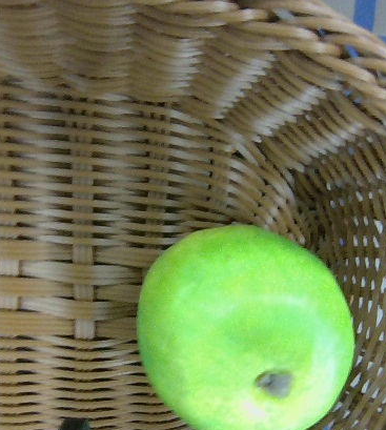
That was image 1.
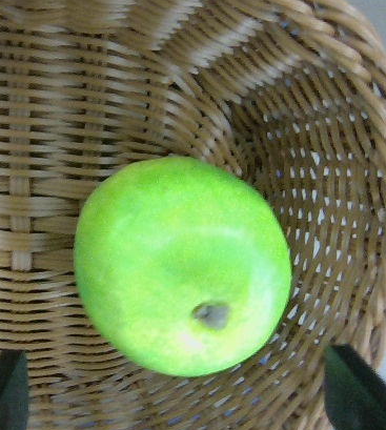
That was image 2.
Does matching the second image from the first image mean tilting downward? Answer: yes
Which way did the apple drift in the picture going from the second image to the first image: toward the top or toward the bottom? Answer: toward the bottom
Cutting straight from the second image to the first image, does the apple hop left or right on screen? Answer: right
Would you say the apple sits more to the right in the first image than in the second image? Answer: yes
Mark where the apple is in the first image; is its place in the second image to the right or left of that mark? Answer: left
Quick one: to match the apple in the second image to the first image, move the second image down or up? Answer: down
